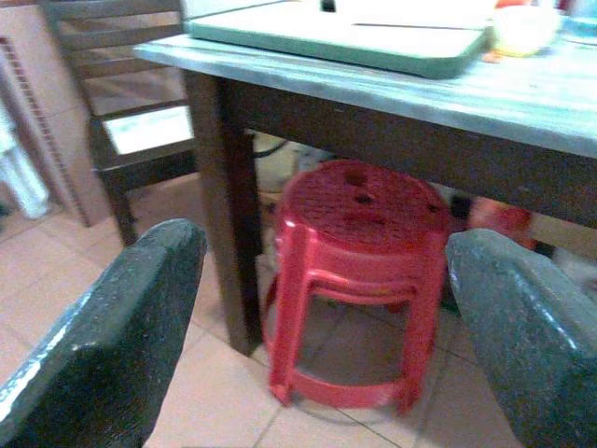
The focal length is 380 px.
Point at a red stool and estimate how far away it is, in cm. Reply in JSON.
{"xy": [359, 272], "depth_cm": 54.3}
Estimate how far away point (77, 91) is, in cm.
100.2
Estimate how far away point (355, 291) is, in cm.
55.7
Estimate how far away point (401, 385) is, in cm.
72.5
